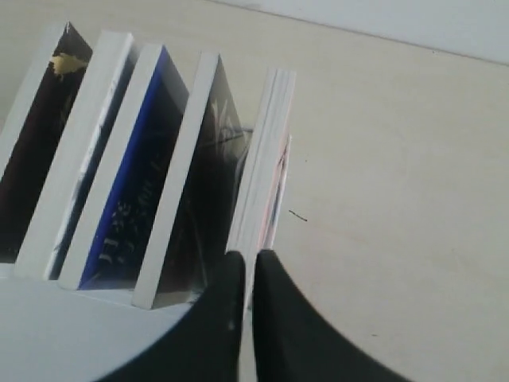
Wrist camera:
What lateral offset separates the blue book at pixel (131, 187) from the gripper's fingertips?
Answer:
Left: 7.0 cm
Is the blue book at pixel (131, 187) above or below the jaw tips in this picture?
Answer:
Above
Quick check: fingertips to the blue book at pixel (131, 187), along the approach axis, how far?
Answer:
11.4 cm
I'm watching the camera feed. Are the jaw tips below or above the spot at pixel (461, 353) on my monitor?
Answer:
Above
